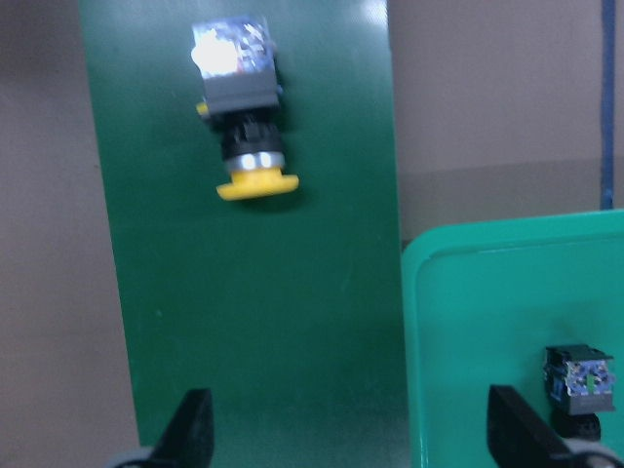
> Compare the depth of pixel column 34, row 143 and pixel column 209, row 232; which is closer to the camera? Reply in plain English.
Between pixel column 34, row 143 and pixel column 209, row 232, the one that comes first in depth is pixel column 209, row 232.
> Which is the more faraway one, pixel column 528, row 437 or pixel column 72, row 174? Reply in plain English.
As for pixel column 528, row 437 and pixel column 72, row 174, the farther away is pixel column 72, row 174.
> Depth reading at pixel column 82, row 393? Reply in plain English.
The depth at pixel column 82, row 393 is 296 mm.
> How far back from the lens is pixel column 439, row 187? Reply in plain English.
Relative to the camera, pixel column 439, row 187 sits at a depth of 296 mm.
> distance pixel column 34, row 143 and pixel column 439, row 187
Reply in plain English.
In the real scene, pixel column 34, row 143 and pixel column 439, row 187 are separated by 255 mm, point to point.
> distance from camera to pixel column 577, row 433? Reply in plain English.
The distance from the camera to pixel column 577, row 433 is 303 mm.
